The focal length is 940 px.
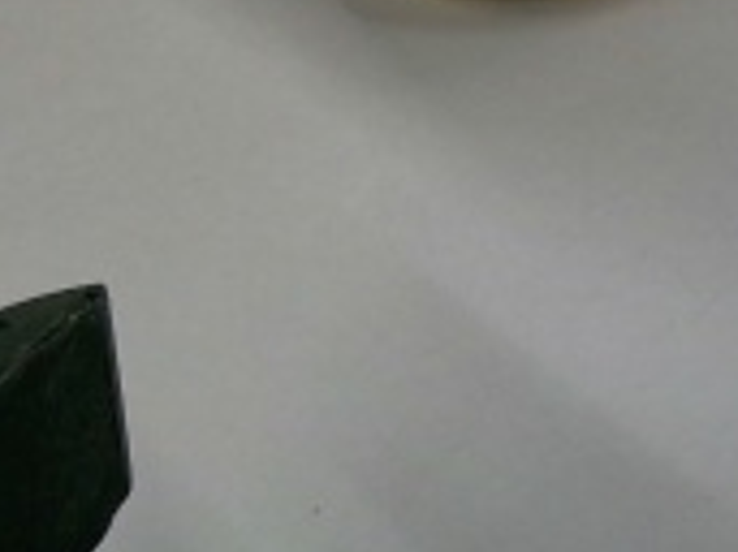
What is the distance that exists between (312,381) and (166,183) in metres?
0.051

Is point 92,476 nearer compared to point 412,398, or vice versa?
point 92,476

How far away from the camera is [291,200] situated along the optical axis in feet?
0.519

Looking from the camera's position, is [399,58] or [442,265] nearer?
[442,265]

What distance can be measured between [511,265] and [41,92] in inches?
4.15

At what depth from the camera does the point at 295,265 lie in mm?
151

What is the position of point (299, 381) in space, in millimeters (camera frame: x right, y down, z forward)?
(-10, 15, 140)

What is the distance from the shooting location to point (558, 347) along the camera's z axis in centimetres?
13.0

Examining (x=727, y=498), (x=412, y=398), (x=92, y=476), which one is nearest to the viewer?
(x=92, y=476)

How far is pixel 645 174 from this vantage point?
14.0 centimetres

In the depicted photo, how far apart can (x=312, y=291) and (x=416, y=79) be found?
0.044m

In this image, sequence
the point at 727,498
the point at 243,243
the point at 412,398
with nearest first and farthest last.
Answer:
the point at 727,498
the point at 412,398
the point at 243,243

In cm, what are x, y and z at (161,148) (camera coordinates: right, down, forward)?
(-3.6, -2.3, 17.4)

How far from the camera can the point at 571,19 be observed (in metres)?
0.161

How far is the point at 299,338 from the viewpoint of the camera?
0.471ft

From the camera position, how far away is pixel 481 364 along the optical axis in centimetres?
13.2

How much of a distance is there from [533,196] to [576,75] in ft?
0.082

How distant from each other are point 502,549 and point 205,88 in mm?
104

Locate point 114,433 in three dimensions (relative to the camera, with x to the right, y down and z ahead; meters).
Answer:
(-0.023, 0.014, 0.089)

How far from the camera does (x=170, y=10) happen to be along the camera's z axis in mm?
193

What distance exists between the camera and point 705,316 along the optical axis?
125mm

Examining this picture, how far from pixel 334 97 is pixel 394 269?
4.0 cm

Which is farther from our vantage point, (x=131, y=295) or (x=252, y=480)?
(x=131, y=295)
